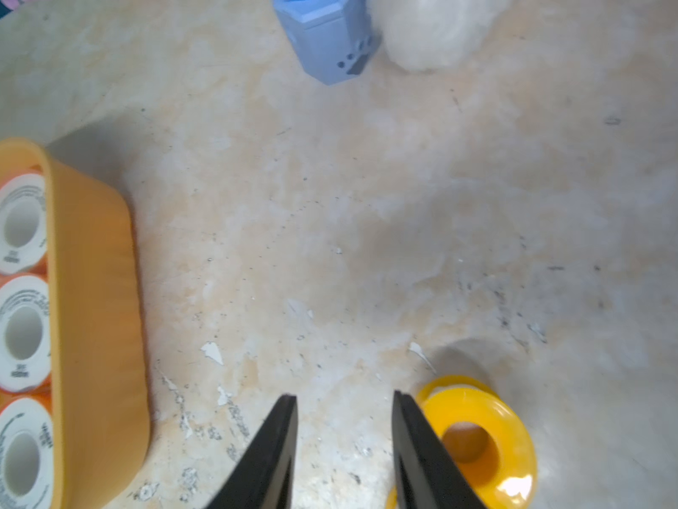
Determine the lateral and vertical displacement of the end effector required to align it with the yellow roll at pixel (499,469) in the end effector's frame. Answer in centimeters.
You'd move 7.6 centimeters right and 5.6 centimeters down.
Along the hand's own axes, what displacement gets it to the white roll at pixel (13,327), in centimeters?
It's 21.1 centimeters left, 3.9 centimeters down and 8.1 centimeters forward.
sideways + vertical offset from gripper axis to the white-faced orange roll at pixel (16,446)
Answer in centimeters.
It's 19.0 centimeters left and 8.6 centimeters down.
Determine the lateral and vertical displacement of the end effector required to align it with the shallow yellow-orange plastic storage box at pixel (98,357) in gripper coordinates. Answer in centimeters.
Shift 14.3 centimeters left and 4.5 centimeters down.
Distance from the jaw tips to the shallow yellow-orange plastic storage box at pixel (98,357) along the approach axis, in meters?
It's 0.063 meters.
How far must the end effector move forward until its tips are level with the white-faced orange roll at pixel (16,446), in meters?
Roughly 0.039 meters ahead of the tips.
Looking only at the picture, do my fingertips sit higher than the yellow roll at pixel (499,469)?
Yes.
